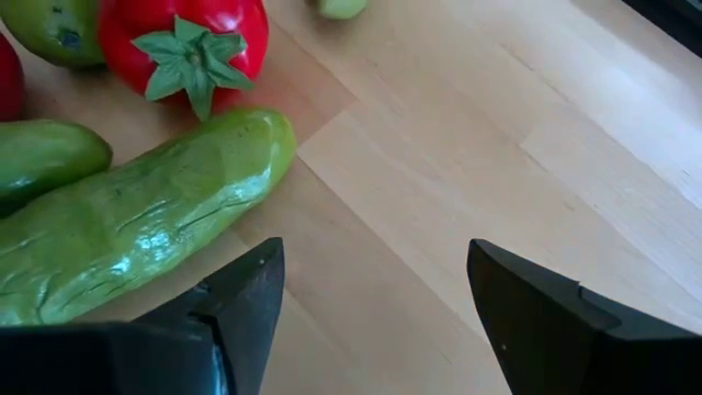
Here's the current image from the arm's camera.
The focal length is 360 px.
Prompt: Suppose the tomato at (183,45) got nudged directly away from the green fruit at (52,25). Would it move to the left or right in the image?
Response: Right.

Prompt: Cropping in from just one edge, from which edge, top or bottom, would the green fruit at (52,25) survive longer than the cucumber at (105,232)?
Response: Bottom.

Prompt: Trimming the picture strip by strip from its bottom, does the cucumber survive longer than the tomato at (183,45)?
Response: No.

Prompt: To drag a cursor across this photo from the tomato at (183,45) to the green fruit at (52,25), which way would you move the mouse, left or right?
Response: Left.

Prompt: Should someone push the cucumber rightward, as the camera sees it, to bring it within the gripper's reach?
Response: Yes.

Prompt: Is nudging the cucumber to the right in the camera frame the way to close the gap between it and the gripper?
Response: Yes.

